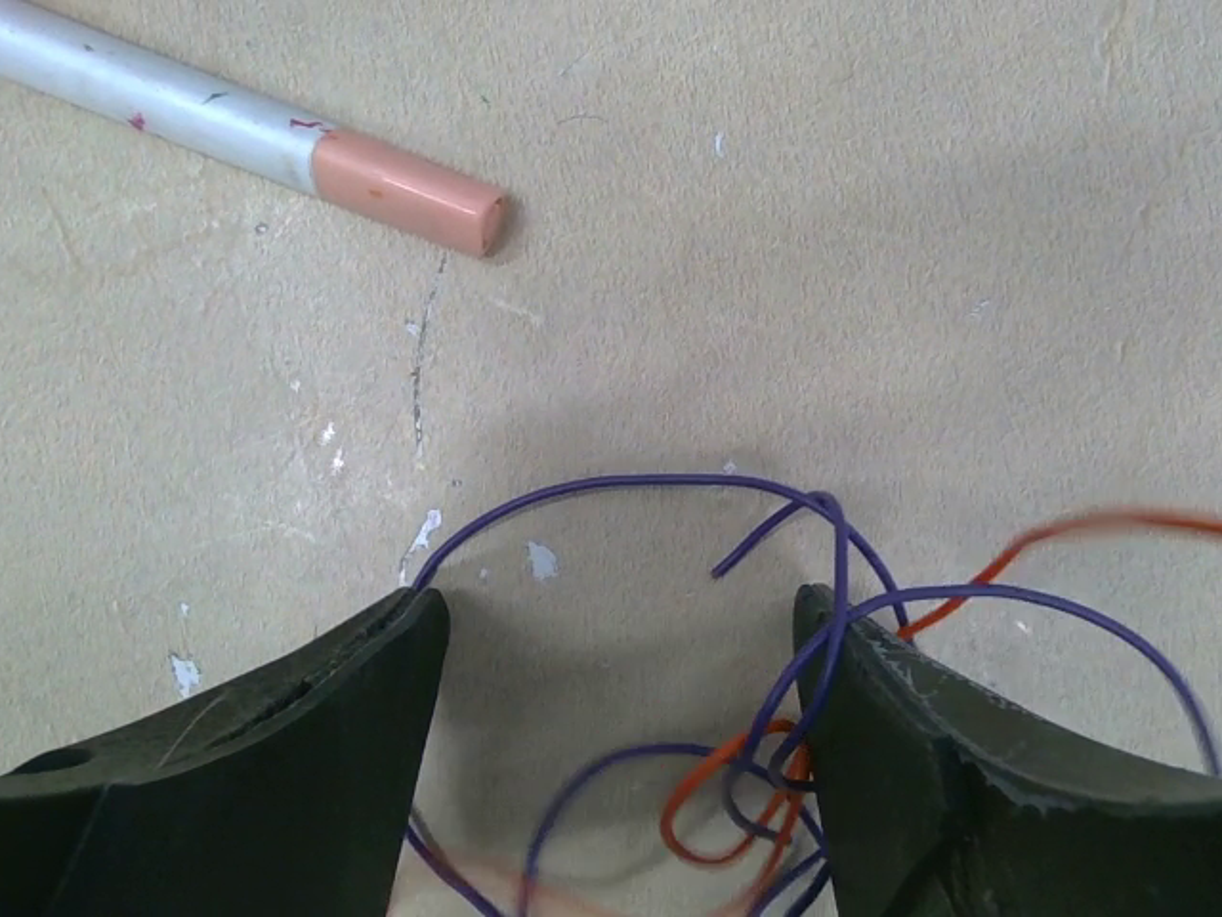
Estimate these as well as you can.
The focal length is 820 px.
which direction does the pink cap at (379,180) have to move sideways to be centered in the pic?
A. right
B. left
A
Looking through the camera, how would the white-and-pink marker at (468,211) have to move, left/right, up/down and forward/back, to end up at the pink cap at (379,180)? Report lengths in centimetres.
1.5 centimeters to the left, then 0.5 centimeters up, then 0.0 centimeters back
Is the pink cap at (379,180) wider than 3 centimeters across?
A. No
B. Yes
A
